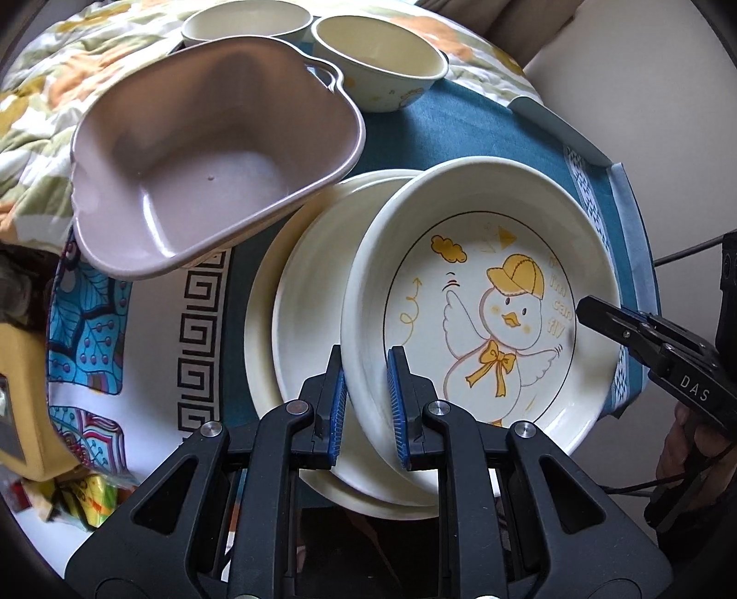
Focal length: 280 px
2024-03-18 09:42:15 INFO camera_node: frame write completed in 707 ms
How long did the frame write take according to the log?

707 ms

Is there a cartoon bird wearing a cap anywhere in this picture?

Yes, a cartoon bird in a yellow cap is printed on one of the dishes.

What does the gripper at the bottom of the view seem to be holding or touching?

Its jaws are at the near rim of the decorated dish, which it appears to be gripping.

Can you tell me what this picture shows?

Seen from above, a gripper reaches over a cluttered table with stacked plates, a couple of cream bowls and a pinkish-brown dish, while another gripper is visible at the right.

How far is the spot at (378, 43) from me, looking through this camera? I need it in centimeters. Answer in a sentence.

The spot at (378, 43) sits 19.1 centimeters from the camera.

